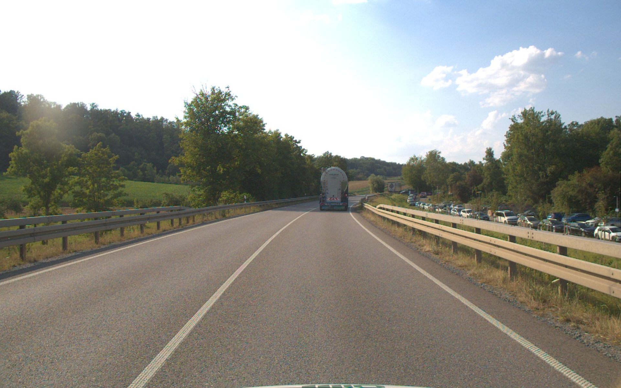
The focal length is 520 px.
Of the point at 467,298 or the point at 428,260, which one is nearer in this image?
the point at 467,298

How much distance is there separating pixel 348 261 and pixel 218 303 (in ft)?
16.0

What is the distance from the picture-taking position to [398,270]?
1039 centimetres

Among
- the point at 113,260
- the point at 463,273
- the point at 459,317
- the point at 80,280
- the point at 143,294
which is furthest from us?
the point at 113,260

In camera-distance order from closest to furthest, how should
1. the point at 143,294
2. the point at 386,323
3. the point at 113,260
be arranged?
the point at 386,323 < the point at 143,294 < the point at 113,260

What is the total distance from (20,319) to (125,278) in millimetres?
2896

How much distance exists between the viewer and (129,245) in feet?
46.9

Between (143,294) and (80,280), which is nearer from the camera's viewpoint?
(143,294)

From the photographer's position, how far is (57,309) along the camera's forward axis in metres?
6.53

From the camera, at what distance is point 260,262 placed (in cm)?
1132

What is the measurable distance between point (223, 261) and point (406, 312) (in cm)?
566

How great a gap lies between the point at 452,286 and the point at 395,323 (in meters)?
2.80

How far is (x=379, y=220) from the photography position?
27.8 m

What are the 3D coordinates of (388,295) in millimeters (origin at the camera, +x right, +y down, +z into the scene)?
(1091, 1485, 7776)

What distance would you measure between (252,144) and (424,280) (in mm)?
46643

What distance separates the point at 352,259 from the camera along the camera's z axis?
11.8m

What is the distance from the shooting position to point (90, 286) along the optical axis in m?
8.20

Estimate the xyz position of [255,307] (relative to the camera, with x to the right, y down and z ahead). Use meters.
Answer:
(-0.78, 1.44, 6.75)

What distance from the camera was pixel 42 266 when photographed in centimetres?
1028

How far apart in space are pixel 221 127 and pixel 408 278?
48308mm

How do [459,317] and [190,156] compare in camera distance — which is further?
[190,156]

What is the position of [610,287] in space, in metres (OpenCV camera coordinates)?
(3.41, 1.06, 6.05)

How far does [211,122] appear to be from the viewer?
181 feet
